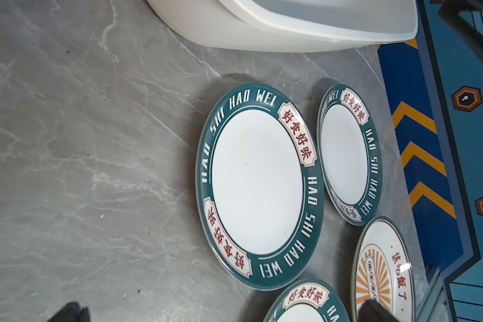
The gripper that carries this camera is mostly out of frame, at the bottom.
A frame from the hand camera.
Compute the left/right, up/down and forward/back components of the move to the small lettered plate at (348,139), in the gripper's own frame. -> Right 19.0 cm; down 9.3 cm; forward 33.0 cm
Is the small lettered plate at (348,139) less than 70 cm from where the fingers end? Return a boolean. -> True
